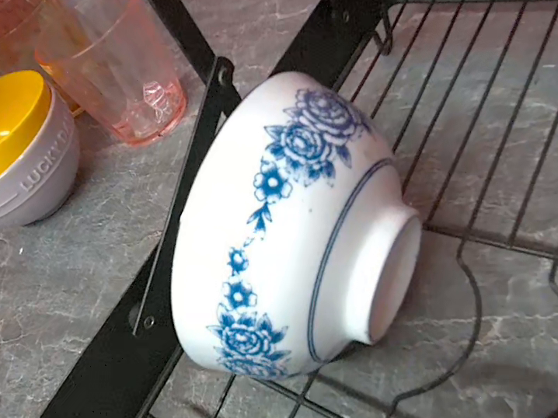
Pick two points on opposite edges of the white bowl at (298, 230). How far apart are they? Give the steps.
Physical size: about 9.7 cm
Edges: (249, 375), (348, 102)
Apparent size = sqrt((348 - 249)^2 + (375 - 102)^2) = 290 px
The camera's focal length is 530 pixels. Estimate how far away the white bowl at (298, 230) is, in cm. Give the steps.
Depth = focal length * physical size / apparent size = 530 * 9.7 / 290 = 17.7 cm
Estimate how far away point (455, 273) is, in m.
0.24
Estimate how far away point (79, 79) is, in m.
0.35
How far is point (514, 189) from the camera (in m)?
0.25
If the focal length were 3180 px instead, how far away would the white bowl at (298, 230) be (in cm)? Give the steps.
Depth = focal length * physical size / apparent size = 3180 * 9.7 / 290 = 106.4 cm
